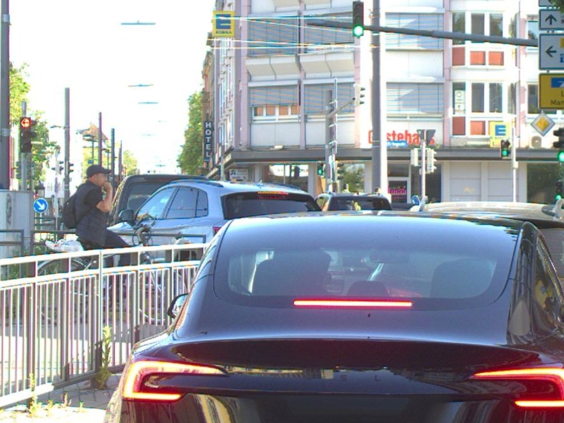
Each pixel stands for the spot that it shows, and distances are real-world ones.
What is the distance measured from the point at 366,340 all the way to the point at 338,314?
0.41m

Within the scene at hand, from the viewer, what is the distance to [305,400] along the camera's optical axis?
687 cm

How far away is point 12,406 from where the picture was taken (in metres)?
12.4

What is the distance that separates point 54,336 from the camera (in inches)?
518

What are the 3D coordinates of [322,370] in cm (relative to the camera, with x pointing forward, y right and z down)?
(691, 13, 52)

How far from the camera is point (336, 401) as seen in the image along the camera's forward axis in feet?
22.6

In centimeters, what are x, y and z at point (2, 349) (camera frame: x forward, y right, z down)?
(1241, -164, 81)

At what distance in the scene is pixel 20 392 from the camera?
12630mm

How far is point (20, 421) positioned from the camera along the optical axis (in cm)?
1273

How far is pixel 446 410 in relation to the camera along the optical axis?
6.97 m

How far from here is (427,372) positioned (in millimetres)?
6862

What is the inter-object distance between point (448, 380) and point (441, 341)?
124mm

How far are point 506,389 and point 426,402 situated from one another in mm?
274

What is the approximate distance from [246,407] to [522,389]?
2.97 ft

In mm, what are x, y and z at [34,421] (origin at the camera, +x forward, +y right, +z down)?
(12699, -1485, 1252)

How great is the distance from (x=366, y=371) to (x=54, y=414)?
6.48m

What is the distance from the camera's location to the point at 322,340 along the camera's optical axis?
6914 millimetres
